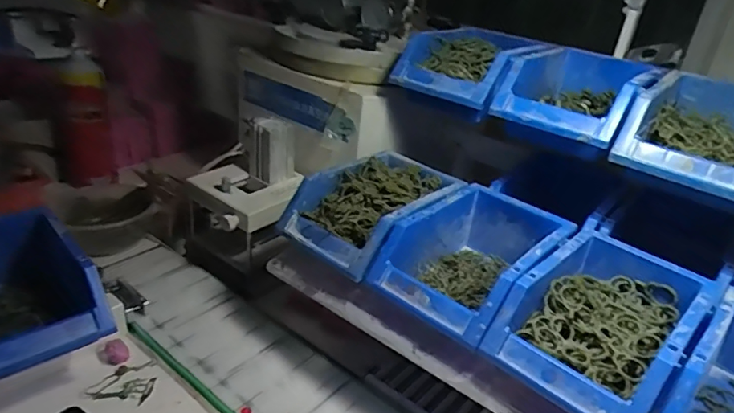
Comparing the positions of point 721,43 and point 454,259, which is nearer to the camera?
point 454,259

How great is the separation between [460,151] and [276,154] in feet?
0.922

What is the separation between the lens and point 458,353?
1.491 ft

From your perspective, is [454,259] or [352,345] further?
[352,345]

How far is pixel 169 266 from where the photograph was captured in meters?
0.710

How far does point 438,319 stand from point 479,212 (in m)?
0.173

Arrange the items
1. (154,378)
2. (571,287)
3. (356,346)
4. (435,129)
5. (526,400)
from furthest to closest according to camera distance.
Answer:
(435,129)
(356,346)
(154,378)
(571,287)
(526,400)

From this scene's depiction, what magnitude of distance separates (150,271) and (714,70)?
86.1 centimetres

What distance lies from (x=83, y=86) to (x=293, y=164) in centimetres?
38.6

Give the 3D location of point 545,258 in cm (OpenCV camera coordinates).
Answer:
(15.7, 4.6, 46.4)

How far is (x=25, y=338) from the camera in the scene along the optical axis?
458 millimetres

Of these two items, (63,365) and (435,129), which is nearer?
(63,365)

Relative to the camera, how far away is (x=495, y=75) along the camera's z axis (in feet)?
1.804

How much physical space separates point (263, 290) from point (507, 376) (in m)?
0.331

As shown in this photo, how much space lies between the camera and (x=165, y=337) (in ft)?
1.933

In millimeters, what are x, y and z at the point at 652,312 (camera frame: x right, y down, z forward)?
(257, 95, 476)

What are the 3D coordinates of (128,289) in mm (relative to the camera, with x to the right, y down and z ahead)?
(-278, 97, 616)

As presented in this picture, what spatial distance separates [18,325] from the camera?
52.1cm

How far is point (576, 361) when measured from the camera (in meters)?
0.411

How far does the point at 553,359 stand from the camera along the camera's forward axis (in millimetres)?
408

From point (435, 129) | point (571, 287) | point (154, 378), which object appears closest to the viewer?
point (571, 287)

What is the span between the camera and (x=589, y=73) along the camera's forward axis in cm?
63.5

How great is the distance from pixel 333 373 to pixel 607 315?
281 mm
